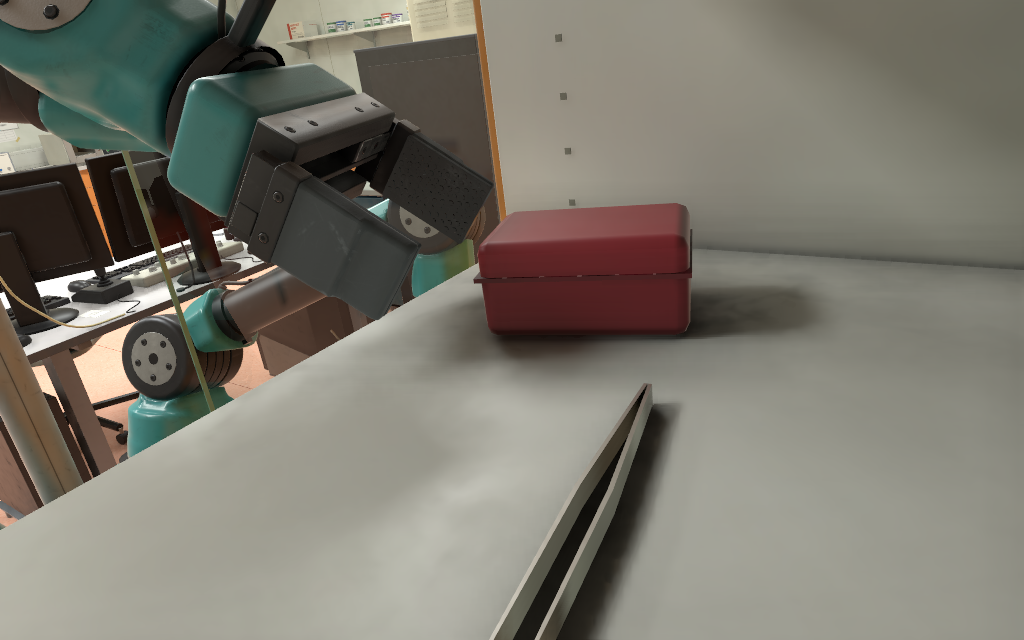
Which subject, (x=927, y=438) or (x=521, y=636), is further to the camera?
(x=927, y=438)

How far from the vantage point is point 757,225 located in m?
0.362

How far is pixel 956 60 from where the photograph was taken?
0.288 m

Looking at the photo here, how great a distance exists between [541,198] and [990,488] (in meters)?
0.302

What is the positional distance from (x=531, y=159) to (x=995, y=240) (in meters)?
0.249

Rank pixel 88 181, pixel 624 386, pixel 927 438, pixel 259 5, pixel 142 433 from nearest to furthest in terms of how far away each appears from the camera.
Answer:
pixel 927 438, pixel 624 386, pixel 259 5, pixel 142 433, pixel 88 181

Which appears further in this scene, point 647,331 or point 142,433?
point 142,433

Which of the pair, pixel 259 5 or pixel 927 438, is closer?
pixel 927 438

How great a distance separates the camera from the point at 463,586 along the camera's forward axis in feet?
0.546

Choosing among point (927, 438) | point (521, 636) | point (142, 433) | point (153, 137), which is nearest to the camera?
point (521, 636)

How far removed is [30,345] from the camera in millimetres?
1946

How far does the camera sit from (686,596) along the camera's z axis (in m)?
0.156

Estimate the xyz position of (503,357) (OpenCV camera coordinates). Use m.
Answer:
(-0.004, 0.016, 0.284)

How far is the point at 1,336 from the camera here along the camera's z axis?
2.731 feet

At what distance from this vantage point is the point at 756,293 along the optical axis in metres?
0.315

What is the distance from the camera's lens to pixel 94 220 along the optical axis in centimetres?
210.1

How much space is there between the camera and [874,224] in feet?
1.084

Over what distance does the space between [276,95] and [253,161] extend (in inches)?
1.85

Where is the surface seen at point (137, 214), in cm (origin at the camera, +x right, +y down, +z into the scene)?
(-122.6, -34.5, 217.6)

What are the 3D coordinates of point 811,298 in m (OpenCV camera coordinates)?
(0.136, -0.010, 0.302)

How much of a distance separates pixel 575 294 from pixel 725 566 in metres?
0.141

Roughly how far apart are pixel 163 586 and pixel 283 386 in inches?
4.42

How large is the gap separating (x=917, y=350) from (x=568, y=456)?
0.142 meters
